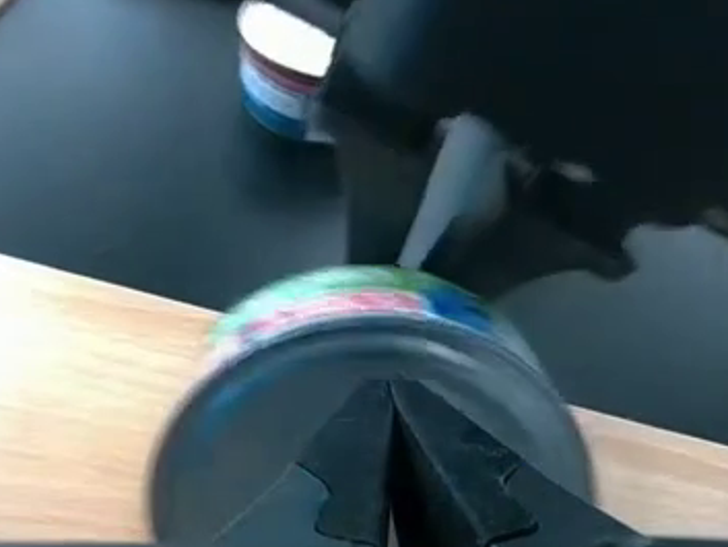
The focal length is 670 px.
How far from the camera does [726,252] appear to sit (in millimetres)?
359

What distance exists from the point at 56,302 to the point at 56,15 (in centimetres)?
25.9

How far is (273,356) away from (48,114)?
0.28m

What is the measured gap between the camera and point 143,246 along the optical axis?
0.28m

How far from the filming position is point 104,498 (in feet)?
0.55

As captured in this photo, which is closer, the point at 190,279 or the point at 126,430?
the point at 126,430

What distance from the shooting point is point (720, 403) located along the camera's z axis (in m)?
0.29

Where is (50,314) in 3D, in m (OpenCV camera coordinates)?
(-0.095, 0.013, 0.198)

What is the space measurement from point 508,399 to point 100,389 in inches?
4.86

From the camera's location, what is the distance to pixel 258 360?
10.9 centimetres

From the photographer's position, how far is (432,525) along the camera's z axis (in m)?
0.07

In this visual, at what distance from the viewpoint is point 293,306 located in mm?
117

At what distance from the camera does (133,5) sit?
40.6 cm

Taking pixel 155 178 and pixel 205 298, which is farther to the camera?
pixel 155 178

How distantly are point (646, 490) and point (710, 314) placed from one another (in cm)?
15.6

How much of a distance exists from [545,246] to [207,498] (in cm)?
7.9

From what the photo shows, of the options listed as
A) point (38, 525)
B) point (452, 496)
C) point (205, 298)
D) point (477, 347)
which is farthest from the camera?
point (205, 298)

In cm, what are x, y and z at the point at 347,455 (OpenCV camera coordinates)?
(-0.2, 2.0, 7.5)

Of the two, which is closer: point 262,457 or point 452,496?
point 452,496

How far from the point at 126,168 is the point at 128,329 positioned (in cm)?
13.8

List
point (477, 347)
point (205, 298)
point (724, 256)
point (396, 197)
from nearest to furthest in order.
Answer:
point (477, 347) → point (396, 197) → point (205, 298) → point (724, 256)

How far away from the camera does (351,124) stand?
0.413 ft

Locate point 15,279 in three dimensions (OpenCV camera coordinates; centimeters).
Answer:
(-10.9, 0.2, 20.3)
